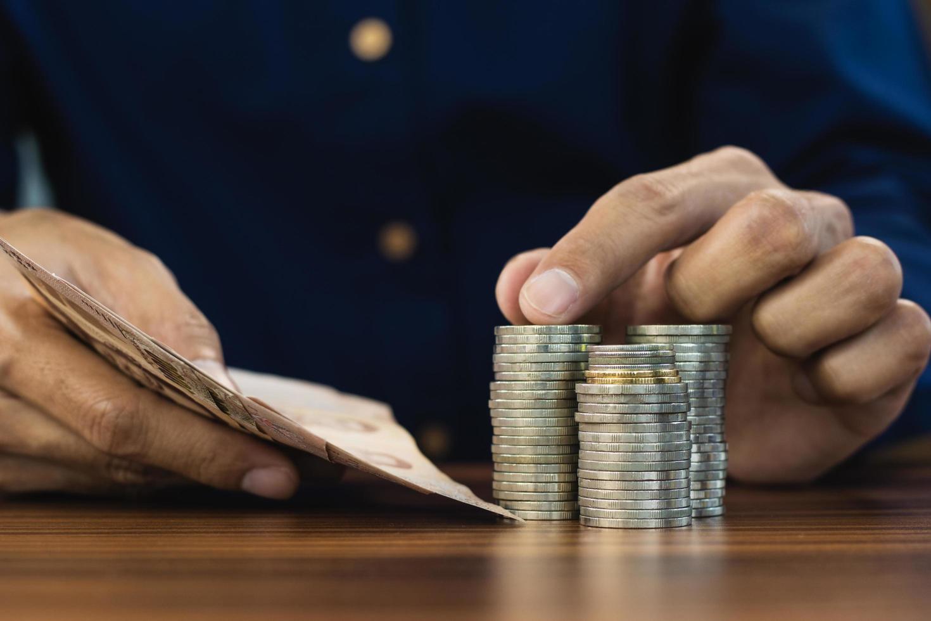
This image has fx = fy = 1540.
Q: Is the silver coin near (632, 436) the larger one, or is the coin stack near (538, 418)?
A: Larger one: the coin stack.
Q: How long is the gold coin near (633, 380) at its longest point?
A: Somewhere around 2 cm.
